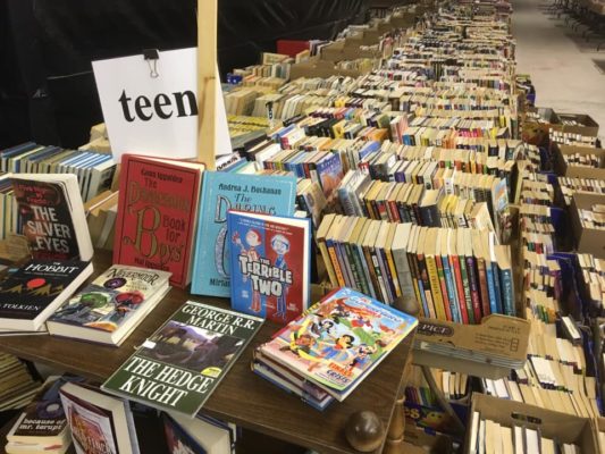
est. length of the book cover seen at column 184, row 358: 0.3 metres
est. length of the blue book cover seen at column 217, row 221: 0.3 metres
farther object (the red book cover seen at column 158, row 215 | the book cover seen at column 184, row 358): the red book cover
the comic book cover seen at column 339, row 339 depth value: 1.3 metres
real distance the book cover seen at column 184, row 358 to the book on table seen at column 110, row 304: 0.2 metres
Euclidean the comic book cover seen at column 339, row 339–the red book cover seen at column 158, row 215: 0.5 metres
